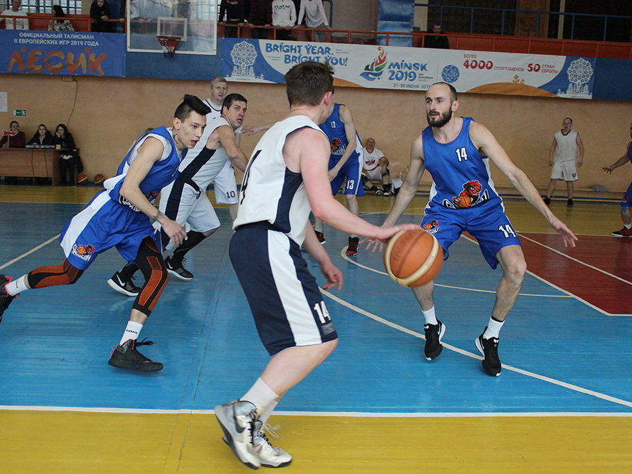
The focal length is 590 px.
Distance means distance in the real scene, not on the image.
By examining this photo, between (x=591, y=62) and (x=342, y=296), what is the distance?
42.1ft

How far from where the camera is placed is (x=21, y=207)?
10.3m

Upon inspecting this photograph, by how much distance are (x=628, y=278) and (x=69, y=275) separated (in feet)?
19.3

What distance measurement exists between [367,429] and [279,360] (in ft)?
2.49

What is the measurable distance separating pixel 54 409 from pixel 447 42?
14.1 meters

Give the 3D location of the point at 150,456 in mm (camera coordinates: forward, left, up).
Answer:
(2598, 732, -972)

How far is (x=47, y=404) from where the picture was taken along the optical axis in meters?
3.07

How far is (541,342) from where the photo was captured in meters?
4.46

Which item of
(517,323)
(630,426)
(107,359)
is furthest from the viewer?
(517,323)

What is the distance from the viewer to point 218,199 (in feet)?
22.2

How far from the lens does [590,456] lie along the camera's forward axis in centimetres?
277

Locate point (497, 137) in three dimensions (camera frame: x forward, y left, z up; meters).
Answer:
(16.22, -4.97, 2.72)

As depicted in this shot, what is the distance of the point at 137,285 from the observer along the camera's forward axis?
559cm

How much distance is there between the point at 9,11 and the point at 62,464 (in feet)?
50.6

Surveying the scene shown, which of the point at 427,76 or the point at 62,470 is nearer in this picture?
the point at 62,470

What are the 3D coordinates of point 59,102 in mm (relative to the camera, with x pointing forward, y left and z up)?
(15022, 6601, 3460)

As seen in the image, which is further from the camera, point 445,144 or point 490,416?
point 445,144

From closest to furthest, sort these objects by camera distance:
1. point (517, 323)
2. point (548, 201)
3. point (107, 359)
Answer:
point (107, 359) → point (517, 323) → point (548, 201)

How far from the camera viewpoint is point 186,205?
572 cm

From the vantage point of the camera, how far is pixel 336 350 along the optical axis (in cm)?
407

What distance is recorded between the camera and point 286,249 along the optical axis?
8.23ft

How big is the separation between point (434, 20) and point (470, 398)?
57.9ft

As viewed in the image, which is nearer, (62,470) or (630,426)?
(62,470)
